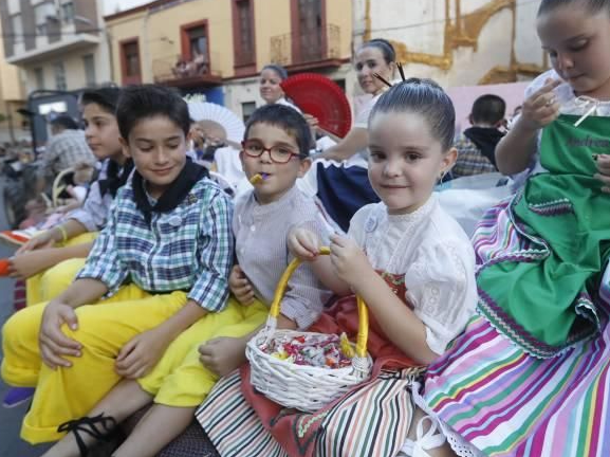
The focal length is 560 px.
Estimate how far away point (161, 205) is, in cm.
122.9
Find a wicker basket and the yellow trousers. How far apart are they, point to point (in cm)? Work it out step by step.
Wicker basket: at (303, 377), depth: about 80.3 cm
Yellow trousers: at (84, 369), depth: about 107.1 cm
Difference in the image plane: about 44.2 cm
Depth difference = 107.1 - 80.3 = 26.8 cm
Distance = sqrt(difference in the image plane^2 + depth difference^2) = sqrt(44.2^2 + 26.8^2) = 51.7 cm
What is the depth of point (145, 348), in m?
1.08
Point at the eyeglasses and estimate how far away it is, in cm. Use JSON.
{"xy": [272, 151], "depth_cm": 110.4}
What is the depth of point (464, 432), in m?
0.76
